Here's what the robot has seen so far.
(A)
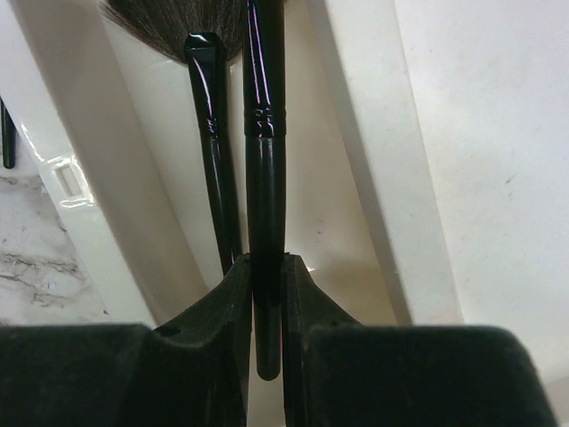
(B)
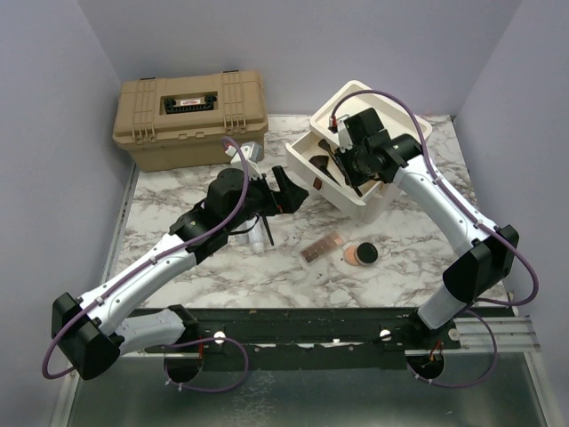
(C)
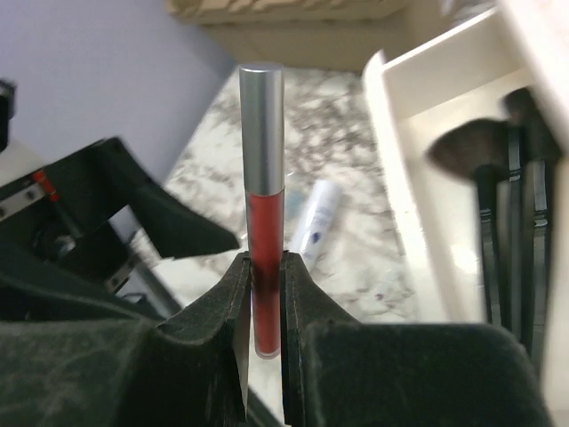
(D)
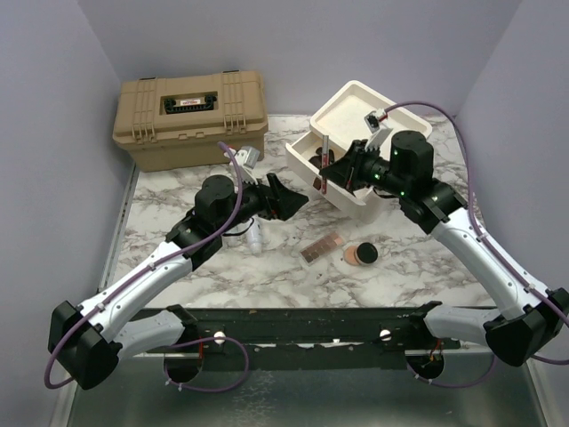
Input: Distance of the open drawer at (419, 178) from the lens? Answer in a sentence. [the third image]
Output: The open drawer at (419, 178) appears at a camera distance of 276 mm.
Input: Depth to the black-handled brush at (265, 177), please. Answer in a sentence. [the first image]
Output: Relative to the camera, the black-handled brush at (265, 177) sits at a depth of 121 mm.
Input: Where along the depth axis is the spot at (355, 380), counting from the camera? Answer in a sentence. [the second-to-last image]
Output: The distance from the camera to the spot at (355, 380) comes out to 30 mm.
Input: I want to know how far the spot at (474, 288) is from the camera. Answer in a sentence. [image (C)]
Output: Looking through the camera, the spot at (474, 288) is about 238 mm away.
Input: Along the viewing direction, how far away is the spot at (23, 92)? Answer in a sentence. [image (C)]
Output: The camera is separated from the spot at (23, 92) by 562 mm.
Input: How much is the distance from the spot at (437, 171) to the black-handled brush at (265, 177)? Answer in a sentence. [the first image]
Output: The distance from the spot at (437, 171) to the black-handled brush at (265, 177) is 55 mm.
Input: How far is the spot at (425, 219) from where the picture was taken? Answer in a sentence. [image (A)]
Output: As far as I can tell, the spot at (425, 219) is 97 mm from the camera.
